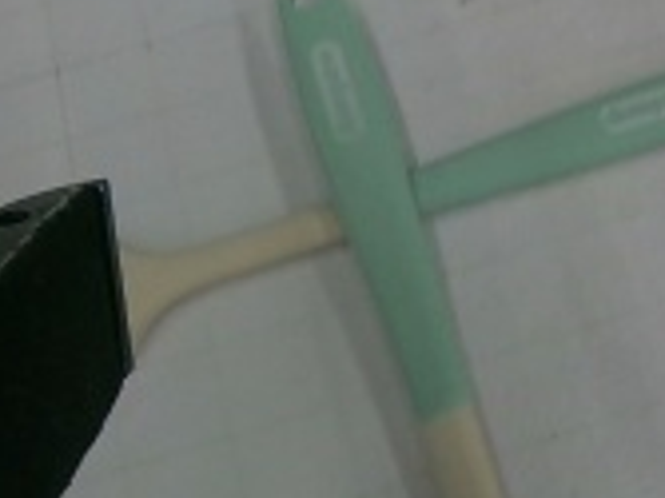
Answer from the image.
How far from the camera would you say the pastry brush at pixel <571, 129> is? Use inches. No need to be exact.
7 in
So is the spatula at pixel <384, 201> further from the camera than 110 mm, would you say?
Yes
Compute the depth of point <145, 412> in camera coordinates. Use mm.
194 mm
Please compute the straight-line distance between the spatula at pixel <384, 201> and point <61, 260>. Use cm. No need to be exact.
11 cm
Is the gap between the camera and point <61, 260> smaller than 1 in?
No
